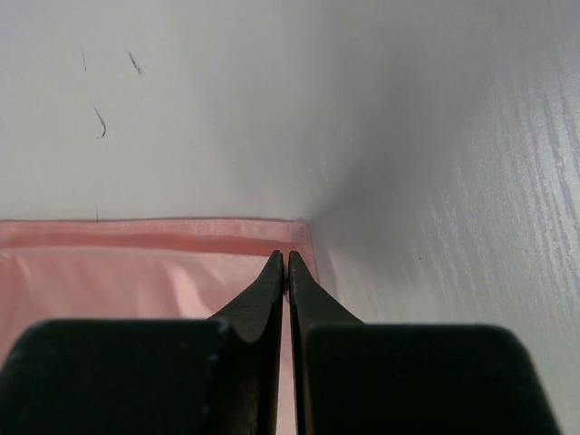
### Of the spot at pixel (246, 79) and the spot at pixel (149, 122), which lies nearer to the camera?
The spot at pixel (246, 79).

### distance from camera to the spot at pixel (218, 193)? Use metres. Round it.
0.17 m.

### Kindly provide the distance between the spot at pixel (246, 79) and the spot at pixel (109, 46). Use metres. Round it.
0.08 m.

